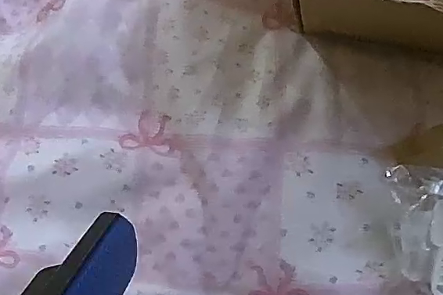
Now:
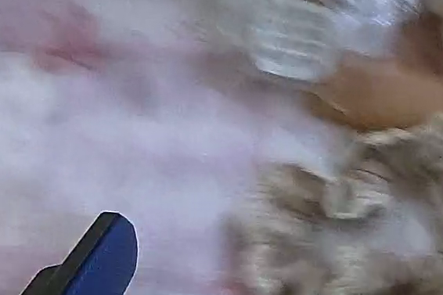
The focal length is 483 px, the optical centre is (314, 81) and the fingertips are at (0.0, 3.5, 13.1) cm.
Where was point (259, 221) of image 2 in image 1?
out of view
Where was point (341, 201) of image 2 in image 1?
out of view
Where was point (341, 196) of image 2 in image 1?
out of view
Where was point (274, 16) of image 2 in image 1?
[442, 262]
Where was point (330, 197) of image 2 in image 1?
out of view
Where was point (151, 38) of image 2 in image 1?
[344, 280]
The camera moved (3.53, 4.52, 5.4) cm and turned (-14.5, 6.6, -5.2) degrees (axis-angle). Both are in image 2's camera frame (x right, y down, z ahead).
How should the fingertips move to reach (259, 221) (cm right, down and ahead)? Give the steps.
In image 1: out of view, so can't triangulate
Depth ≈ 13.3 cm
Right of the camera ≈ -1.6 cm
Down from the camera ≈ 4.0 cm
From the fingertips = (right, down, depth) - fingertips = (-1.6, 4.0, 13.3) - (0.0, 3.5, 13.1) = (-1.6, 0.5, 0.2) cm
Would the fingertips close on that exact spot? yes
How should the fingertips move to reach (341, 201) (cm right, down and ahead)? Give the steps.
In image 1: out of view, so can't triangulate
Depth ≈ 13.6 cm
Right of the camera = (x - centre x) × depth / focal length = (341 - 314) × 13.6 / 483 = 0.8 cm
Down from the camera = (y - centre y) × depth / focal length = (201 - 81) × 13.6 / 483 = 3.4 cm
From the fingertips = (right, down, depth) - fingertips = (0.8, 3.4, 13.6) - (0.0, 3.5, 13.1) = (0.8, -0.1, 0.5) cm
Would the fingertips close on that exact spot? maybe
